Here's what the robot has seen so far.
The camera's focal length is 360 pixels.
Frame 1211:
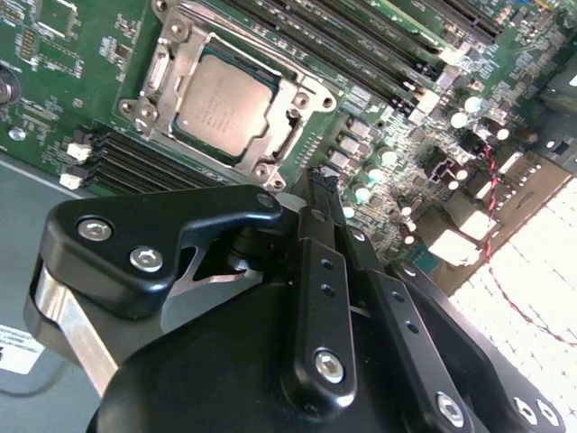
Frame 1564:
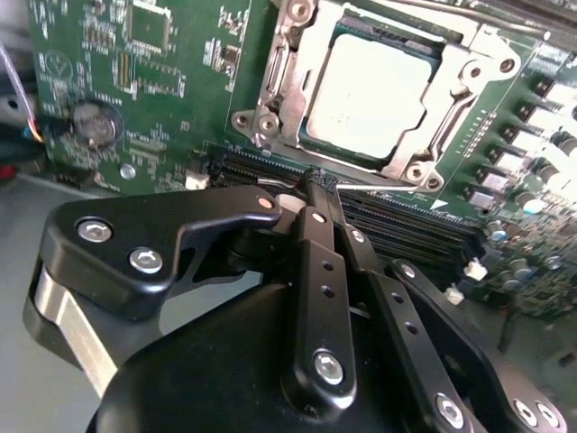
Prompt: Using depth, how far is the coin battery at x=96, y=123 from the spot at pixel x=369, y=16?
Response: 128 millimetres

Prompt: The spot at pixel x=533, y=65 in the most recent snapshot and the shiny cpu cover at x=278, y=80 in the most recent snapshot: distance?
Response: 98 millimetres

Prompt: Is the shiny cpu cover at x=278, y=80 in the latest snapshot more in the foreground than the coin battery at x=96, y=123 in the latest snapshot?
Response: yes

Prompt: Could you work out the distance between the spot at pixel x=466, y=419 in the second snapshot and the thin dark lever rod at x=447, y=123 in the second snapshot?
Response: 114 millimetres

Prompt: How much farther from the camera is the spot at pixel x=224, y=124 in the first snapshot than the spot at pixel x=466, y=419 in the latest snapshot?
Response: 125 millimetres

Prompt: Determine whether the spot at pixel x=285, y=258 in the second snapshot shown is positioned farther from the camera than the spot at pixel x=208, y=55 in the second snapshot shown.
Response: no

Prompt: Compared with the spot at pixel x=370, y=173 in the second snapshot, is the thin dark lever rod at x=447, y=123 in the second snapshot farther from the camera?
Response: no

